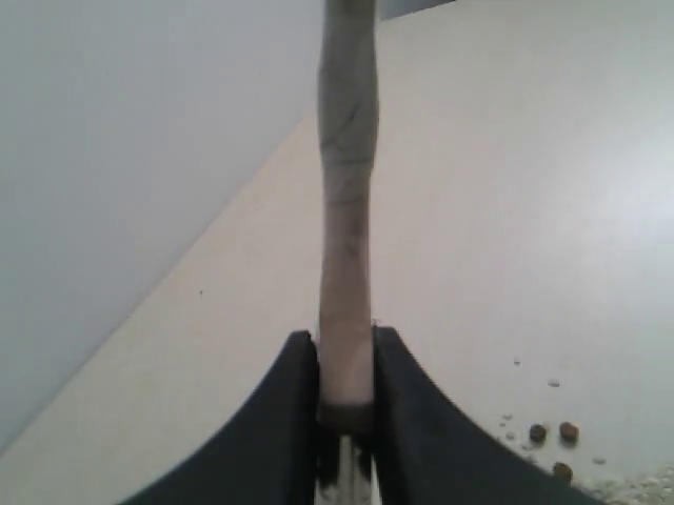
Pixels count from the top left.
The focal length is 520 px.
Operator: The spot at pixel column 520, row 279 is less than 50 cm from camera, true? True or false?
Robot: True.
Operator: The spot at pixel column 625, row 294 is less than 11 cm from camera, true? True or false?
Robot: False.
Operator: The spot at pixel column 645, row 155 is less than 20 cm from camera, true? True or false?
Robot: False.
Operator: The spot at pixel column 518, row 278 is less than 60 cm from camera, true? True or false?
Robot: True.
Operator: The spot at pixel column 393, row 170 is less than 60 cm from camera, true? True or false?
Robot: True.
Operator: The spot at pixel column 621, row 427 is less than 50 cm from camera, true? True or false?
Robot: True.
